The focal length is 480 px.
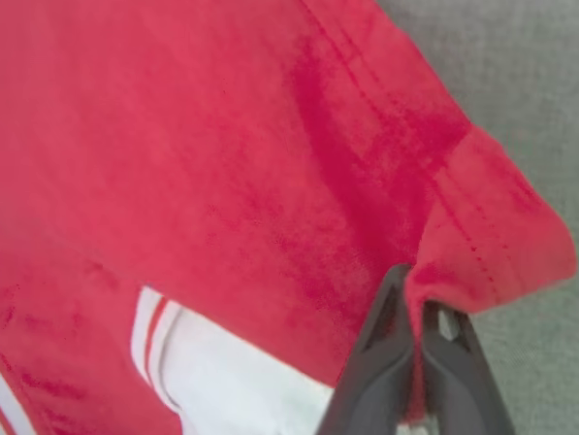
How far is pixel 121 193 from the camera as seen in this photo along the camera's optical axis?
0.174 metres

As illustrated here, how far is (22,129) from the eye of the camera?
18.6 cm

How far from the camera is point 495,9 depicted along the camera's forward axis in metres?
0.126

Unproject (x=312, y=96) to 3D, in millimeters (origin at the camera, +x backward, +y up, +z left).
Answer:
(-142, 36, -7)

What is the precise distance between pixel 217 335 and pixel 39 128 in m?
0.092

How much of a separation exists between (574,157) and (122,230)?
0.479 ft

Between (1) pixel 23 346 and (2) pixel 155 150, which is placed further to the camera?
(1) pixel 23 346

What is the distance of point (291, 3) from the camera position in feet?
0.467

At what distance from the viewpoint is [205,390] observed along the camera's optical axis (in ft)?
0.538

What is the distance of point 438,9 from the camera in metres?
0.132

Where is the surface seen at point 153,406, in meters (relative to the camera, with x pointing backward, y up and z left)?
(-0.192, -0.068, 0.047)

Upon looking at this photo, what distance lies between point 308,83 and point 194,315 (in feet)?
0.274

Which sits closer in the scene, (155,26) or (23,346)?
(155,26)

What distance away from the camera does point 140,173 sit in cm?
17.0

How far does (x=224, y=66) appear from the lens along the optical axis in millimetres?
153

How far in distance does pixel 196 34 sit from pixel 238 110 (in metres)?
0.027

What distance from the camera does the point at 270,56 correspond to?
147mm

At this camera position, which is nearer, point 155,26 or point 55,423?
point 155,26

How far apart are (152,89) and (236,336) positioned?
0.082 m

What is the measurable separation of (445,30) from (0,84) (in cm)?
15.2

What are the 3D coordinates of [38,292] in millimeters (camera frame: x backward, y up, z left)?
(-207, -28, 92)
